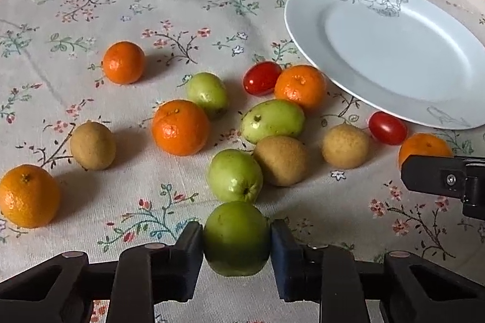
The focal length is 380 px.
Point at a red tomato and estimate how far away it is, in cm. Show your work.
Position in the image: (259, 81)
Edge pixels: (253, 95), (268, 61)
Apparent size = sqrt((268 - 253)^2 + (95 - 61)^2) = 37 px
True size ≈ 2.5 cm
Depth = focal length * true size / apparent size = 380 * 2.5 / 37 = 25.7 cm
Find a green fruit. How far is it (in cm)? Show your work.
Position in the image: (237, 231)
Edge pixels: (236, 201), (236, 275)
Apparent size = 275 - 201 = 74 px
True size ≈ 2.9 cm
Depth = focal length * true size / apparent size = 380 * 2.9 / 74 = 14.9 cm
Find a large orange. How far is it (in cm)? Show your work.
Position in the image: (181, 126)
Edge pixels: (152, 120), (208, 134)
Apparent size = sqrt((208 - 152)^2 + (134 - 120)^2) = 58 px
True size ≈ 3.3 cm
Depth = focal length * true size / apparent size = 380 * 3.3 / 58 = 21.6 cm
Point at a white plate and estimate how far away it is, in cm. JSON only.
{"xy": [385, 45], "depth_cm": 30.2}
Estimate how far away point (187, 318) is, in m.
0.159
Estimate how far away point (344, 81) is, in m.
0.248
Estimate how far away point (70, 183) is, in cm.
19.9
